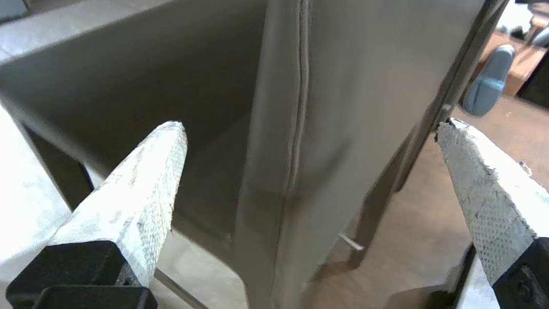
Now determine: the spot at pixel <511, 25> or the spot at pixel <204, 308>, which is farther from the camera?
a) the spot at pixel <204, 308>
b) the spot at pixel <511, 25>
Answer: b) the spot at pixel <511, 25>
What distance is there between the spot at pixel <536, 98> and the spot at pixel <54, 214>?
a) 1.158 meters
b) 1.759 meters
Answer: b) 1.759 meters
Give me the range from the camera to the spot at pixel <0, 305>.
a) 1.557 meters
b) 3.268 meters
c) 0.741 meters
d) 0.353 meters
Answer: c) 0.741 meters
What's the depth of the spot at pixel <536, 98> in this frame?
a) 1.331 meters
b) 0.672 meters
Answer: a) 1.331 meters
